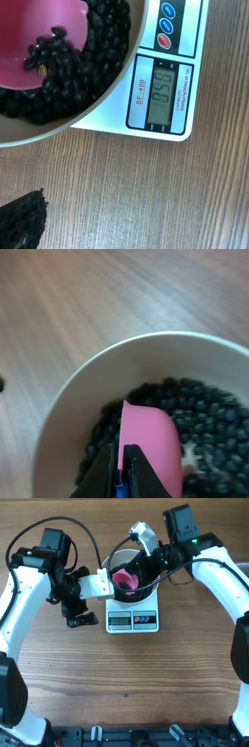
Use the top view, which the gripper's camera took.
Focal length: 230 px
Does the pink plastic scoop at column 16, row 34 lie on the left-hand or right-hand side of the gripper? Left.
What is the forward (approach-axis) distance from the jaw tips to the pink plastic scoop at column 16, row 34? 4.1 inches.
